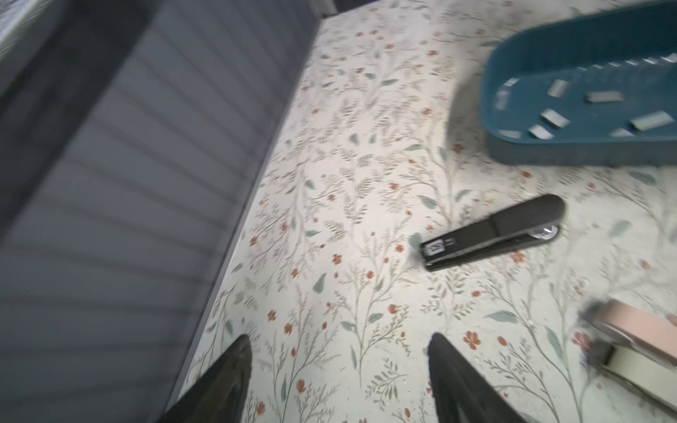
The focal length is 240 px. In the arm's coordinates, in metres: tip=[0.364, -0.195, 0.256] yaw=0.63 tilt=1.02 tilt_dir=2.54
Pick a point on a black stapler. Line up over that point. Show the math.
Black stapler: at (523, 226)
Going straight down, the gripper lands at: (433, 342)
Offset right in the picture ≈ 0.111 m
Offset up in the picture ≈ 0.096 m
Picture right, in the arm's axes = (cos(yaw), sin(yaw)) = (cos(0.63), sin(0.63)) = (0.808, 0.589)
Picture up, in the arm's axes = (-sin(yaw), cos(yaw)) = (-0.589, 0.808)
Move = offset right × picture right + offset up × picture up = 0.111 × (0.808, 0.589) + 0.096 × (-0.589, 0.808) = (0.033, 0.143) m
Target = tip + move = (0.364, -0.195) + (0.033, 0.143) = (0.397, -0.052) m
Length of the move = √(0.033² + 0.143²) = 0.147 m
Lined up to begin with (within 0.02 m)? 0.147 ≥ 0.02, so no
